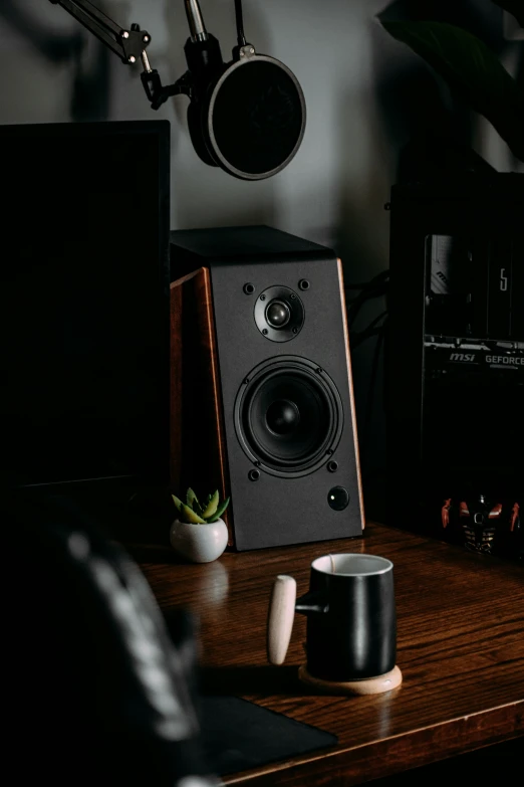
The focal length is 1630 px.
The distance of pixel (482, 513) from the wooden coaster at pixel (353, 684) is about 0.5 m.
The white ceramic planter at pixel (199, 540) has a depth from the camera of 1.9 m.
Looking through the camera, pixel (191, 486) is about 2.1 m away.
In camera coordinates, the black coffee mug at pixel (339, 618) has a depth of 1.5 m.
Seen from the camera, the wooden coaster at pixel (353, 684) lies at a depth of 1.5 m.
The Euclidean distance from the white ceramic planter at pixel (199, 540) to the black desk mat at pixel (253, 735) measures 0.5 m.
